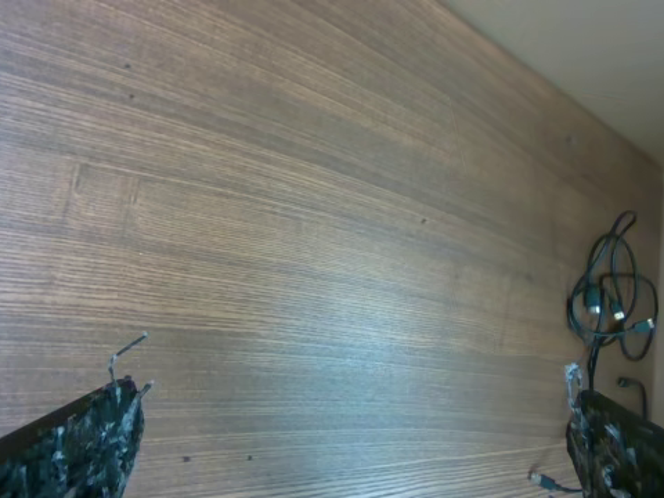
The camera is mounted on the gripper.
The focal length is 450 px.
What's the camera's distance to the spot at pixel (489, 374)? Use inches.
20.9 inches

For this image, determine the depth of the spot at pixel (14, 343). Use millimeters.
286 millimeters

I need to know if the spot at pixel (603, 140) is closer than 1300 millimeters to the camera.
Yes

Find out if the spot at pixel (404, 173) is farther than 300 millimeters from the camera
Yes

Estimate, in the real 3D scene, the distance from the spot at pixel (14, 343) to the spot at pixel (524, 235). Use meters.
0.543 meters

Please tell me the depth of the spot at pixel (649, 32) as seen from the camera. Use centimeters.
49.6 centimeters

